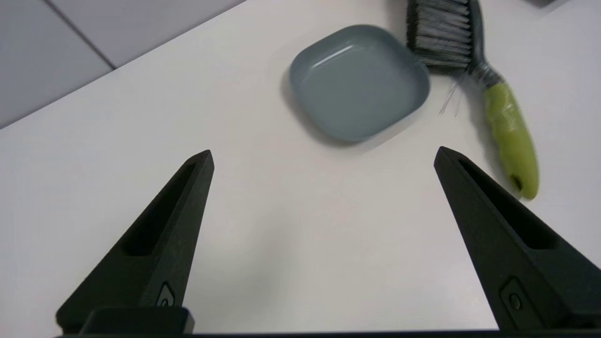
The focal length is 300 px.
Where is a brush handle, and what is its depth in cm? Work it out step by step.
Location: (504, 114)
Edge pixels: (494, 85), (532, 198)
Size in pixels = sqrt((532 - 494)^2 + (198 - 85)^2) = 119 px
Real size: about 11.7 cm
Depth = focal length * real size / size in pixels = 300 * 11.7 / 119 = 29.5 cm
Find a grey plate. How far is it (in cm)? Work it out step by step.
Location: (359, 79)
Edge pixels: (306, 111), (409, 51)
Size in pixels = sqrt((409 - 306)^2 + (111 - 51)^2) = 119 px
Real size: about 13.6 cm
Depth = focal length * real size / size in pixels = 300 * 13.6 / 119 = 34.3 cm
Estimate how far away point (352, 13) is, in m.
0.397
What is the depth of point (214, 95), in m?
0.371
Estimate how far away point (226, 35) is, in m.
0.408
